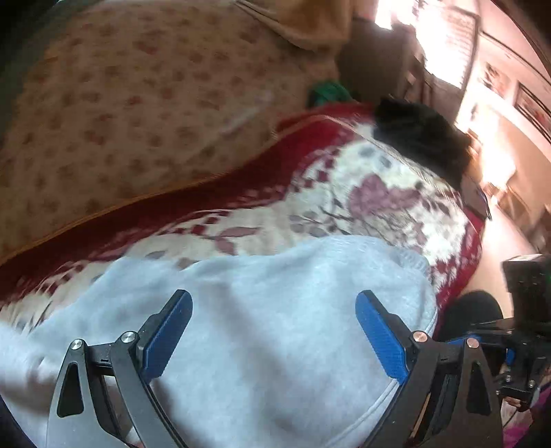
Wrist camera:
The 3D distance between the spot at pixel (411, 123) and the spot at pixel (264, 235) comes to 14.7 inches.
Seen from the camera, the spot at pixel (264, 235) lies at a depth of 12.2 inches.
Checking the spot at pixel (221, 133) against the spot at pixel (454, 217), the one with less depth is the spot at pixel (454, 217).
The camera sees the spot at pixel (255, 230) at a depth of 12.5 inches.
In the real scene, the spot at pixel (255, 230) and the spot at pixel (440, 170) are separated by 15.8 inches, point to point.
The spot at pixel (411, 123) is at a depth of 12.8 inches.
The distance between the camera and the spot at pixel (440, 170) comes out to 13.1 inches.
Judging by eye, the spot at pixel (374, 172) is 13.8 inches from the camera.
